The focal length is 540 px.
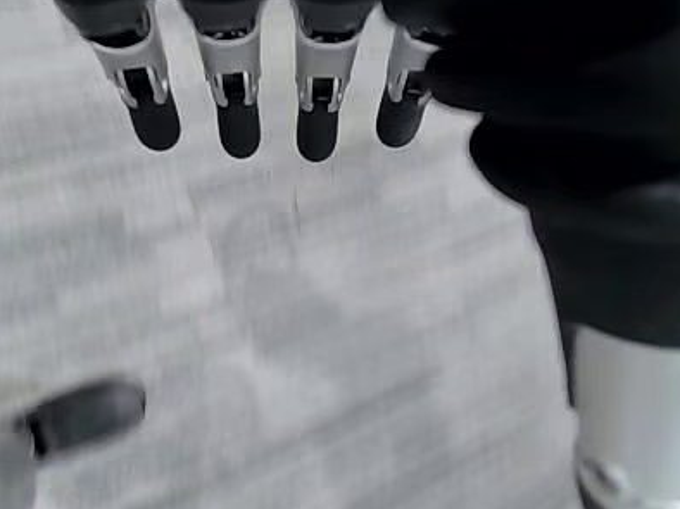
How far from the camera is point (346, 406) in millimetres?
648

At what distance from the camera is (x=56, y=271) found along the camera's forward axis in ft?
1.836

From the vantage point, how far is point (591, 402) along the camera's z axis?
0.069m

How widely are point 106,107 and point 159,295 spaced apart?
0.747 feet

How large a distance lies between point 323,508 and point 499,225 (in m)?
0.452

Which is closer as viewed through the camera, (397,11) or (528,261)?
(397,11)

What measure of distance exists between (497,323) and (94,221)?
535 millimetres

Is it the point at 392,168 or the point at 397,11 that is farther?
the point at 392,168

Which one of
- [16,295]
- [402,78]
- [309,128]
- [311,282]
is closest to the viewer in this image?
[402,78]

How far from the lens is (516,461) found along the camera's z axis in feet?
2.363

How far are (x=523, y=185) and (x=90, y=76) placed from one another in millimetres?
665

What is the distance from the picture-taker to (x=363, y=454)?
0.643 metres

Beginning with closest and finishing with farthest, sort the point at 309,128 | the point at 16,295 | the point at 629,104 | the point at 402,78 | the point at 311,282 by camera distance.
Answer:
the point at 629,104, the point at 402,78, the point at 309,128, the point at 16,295, the point at 311,282

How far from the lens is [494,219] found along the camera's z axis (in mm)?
787

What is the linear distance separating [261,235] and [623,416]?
60.3cm

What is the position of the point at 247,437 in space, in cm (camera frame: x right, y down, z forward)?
(-10.5, 20.7, 59.7)

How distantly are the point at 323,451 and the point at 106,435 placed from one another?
0.796 ft

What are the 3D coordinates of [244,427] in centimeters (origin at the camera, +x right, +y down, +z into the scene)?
(-10.9, 19.5, 59.8)

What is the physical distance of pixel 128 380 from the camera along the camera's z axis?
1.848ft

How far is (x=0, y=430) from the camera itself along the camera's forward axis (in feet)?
1.671

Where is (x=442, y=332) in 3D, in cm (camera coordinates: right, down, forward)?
(13.5, 10.3, 71.8)

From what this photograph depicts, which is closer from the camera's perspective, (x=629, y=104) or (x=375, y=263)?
(x=629, y=104)

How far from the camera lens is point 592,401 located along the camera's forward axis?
0.069 m
